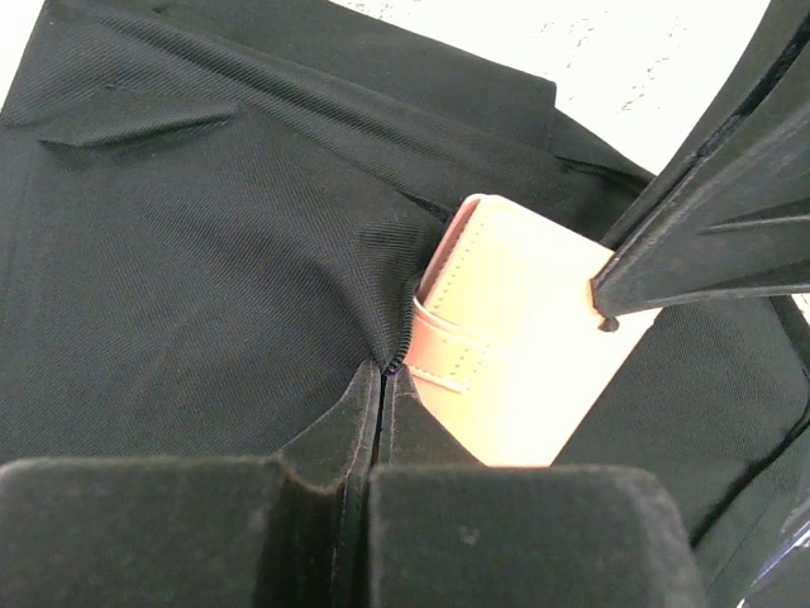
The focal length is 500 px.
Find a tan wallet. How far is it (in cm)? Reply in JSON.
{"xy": [510, 360], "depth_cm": 16.1}
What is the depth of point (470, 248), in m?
0.15
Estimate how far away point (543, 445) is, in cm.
17.5
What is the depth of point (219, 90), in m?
0.20
